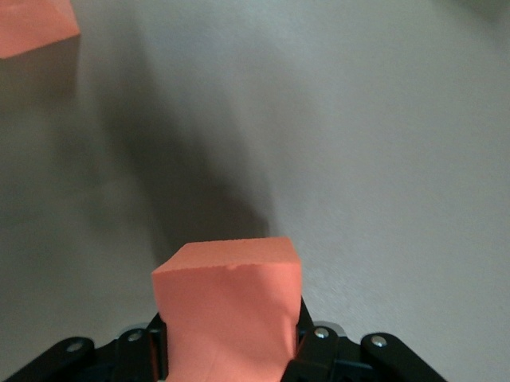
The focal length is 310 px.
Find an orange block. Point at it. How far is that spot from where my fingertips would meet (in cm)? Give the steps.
Where the fingertips would meet: at (236, 304), depth ≈ 16.4 cm
Orange block: at (227, 294), depth ≈ 11.9 cm
Ahead = object depth - fingertip depth = 11.9 - 16.4 = -4.5 cm
Right of the fingertips ≈ -0.1 cm
Down from the fingertips ≈ -2.0 cm
Total distance = √(ahead² + right² + down²) = √((-4.5)² + (-0.1)² + (-2.0)²) = 4.9 cm
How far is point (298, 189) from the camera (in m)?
0.217
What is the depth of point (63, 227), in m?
0.214
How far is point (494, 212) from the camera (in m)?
0.218
